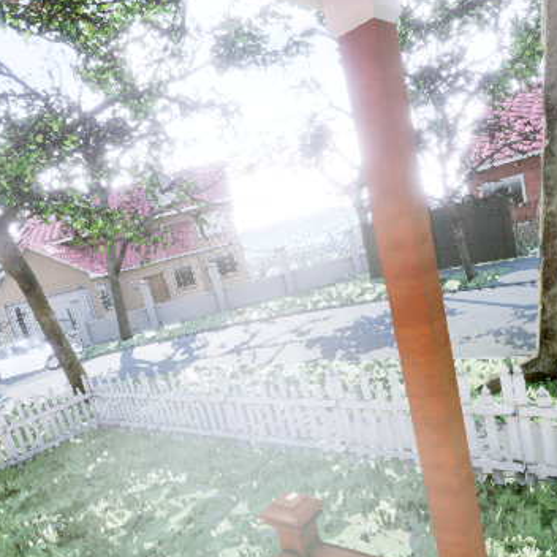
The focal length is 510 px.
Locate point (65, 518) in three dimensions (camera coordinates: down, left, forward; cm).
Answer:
(305, 271, 598)

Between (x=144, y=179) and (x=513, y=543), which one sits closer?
(x=513, y=543)

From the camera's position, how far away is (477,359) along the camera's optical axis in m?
9.05

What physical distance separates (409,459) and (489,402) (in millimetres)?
1209

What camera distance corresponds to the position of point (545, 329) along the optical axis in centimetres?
710

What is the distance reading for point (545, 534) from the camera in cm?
372

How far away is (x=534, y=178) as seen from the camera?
926 inches

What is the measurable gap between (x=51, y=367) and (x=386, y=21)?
21988mm

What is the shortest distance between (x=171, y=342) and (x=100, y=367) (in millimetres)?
3131

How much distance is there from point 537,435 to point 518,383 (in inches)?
61.4

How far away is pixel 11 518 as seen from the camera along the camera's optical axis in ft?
19.7

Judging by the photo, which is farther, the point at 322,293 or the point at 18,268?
the point at 322,293

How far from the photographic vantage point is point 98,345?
24.4 meters

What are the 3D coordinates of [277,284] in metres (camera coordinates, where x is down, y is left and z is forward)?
(0.49, 0.07, 26.95)

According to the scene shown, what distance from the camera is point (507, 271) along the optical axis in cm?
1732

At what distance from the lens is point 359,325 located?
1474 cm

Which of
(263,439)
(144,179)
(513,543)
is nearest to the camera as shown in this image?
(513,543)

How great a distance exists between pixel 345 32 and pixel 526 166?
80.1 ft

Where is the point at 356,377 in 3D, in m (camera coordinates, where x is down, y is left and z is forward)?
(1.92, -1.48, 9.43)

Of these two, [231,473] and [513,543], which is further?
[231,473]

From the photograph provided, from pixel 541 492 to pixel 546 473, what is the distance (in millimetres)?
183

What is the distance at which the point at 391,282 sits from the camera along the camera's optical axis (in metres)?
2.12

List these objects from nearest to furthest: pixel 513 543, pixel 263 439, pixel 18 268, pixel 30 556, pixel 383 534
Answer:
pixel 513 543 < pixel 383 534 < pixel 30 556 < pixel 263 439 < pixel 18 268
